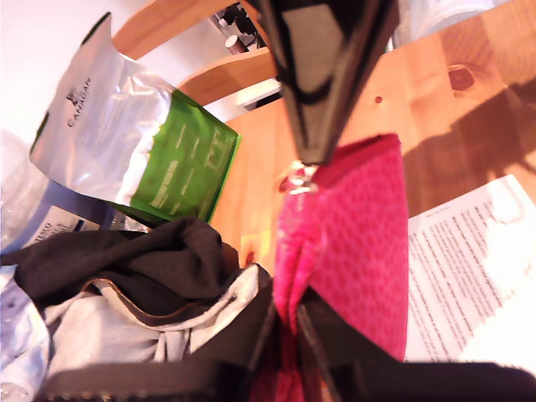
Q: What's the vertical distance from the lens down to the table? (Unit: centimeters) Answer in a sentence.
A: The camera is at 36.7 cm.
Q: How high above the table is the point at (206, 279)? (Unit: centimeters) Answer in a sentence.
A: It's 5.1 cm up.
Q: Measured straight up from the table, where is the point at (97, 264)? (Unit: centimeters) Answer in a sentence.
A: Its height is 12.8 cm.
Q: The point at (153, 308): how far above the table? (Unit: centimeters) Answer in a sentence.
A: Its height is 7.2 cm.
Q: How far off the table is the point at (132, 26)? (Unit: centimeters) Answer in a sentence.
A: It's 16.8 cm up.
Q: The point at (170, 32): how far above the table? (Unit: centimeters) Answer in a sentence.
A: It's 12.6 cm up.
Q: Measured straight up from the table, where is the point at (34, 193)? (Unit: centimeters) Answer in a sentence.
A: Its height is 18.1 cm.
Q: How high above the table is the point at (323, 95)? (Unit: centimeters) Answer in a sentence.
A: Its height is 27.2 cm.
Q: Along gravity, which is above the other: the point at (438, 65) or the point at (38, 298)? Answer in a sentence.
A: The point at (38, 298) is higher.
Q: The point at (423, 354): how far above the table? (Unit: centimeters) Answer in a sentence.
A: Its height is 0.0 cm.
